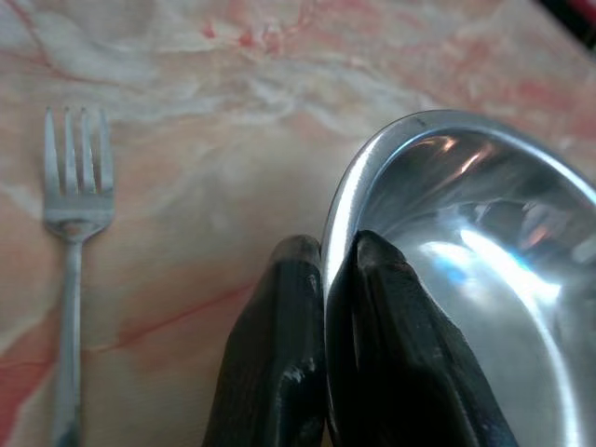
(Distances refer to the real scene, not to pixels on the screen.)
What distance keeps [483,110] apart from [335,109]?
0.137 m

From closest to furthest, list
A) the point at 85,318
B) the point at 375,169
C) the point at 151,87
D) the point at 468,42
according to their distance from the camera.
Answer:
the point at 375,169 < the point at 85,318 < the point at 151,87 < the point at 468,42

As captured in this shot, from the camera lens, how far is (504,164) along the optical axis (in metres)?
0.147

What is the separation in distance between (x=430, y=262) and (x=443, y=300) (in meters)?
0.017

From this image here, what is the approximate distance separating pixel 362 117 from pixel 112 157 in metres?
0.142

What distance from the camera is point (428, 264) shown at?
0.523 feet

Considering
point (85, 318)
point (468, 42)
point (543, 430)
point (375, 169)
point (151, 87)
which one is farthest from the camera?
point (468, 42)

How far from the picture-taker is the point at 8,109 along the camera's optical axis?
151mm

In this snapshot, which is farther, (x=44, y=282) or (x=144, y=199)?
(x=144, y=199)

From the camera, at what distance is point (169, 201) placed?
152 mm

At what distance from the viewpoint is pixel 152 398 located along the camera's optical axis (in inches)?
4.42

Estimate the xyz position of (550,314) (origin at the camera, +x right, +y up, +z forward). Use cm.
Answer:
(10.8, -3.9, 16.3)

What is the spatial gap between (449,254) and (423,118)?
69mm

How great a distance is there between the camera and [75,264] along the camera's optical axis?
0.126 metres

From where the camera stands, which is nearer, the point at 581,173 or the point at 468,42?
the point at 581,173

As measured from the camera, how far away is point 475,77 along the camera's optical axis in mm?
315

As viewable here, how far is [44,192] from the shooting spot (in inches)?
5.37

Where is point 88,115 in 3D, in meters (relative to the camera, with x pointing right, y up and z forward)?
(-0.092, 0.047, 0.162)

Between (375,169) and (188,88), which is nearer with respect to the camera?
(375,169)

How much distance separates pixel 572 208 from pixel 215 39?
20.5cm

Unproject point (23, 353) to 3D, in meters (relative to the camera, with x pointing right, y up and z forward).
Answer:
(-0.080, -0.037, 0.108)

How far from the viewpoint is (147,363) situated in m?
0.117

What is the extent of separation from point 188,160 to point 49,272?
0.070 metres
